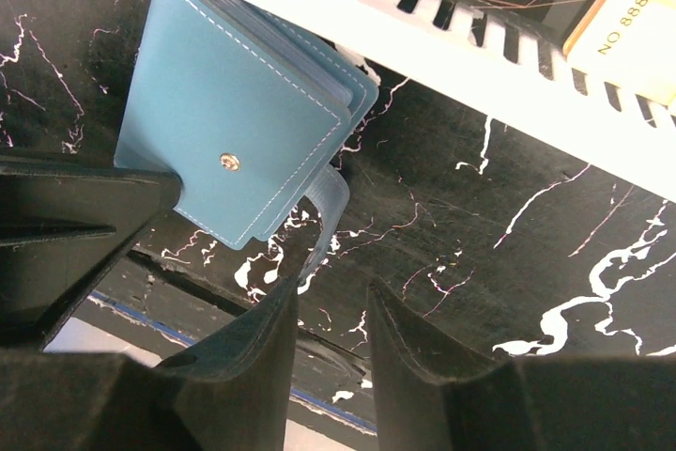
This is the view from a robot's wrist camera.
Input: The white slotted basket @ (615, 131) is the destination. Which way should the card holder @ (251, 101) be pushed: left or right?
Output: right
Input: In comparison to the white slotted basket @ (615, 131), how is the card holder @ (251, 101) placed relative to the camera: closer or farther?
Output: farther
